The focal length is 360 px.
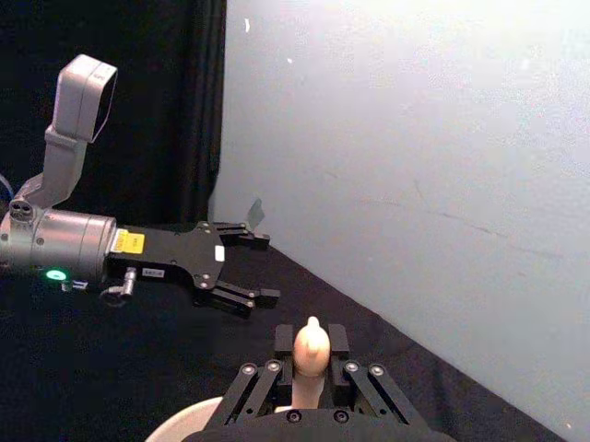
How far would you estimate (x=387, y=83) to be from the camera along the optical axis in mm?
519

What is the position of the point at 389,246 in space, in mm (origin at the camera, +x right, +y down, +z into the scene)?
(141, 37, 533)

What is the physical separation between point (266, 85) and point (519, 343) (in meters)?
0.632

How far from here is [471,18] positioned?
421mm

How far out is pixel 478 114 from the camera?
421mm

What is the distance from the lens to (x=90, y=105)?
0.707ft

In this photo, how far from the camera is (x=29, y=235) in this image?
27.3 centimetres

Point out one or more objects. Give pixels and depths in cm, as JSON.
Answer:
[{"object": "spoon", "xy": [311, 346], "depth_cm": 14.3}]

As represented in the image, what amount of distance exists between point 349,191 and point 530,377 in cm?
33.9

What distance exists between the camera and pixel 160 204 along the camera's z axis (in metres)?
0.960

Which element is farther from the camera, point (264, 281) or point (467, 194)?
point (264, 281)

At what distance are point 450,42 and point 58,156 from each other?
44.0 cm

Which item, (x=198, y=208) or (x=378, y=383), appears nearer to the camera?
(x=378, y=383)

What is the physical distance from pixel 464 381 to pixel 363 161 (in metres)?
0.327

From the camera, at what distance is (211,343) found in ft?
1.390

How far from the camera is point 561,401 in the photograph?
370 mm

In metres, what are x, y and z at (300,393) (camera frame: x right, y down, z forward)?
(0.003, 0.073, 0.154)
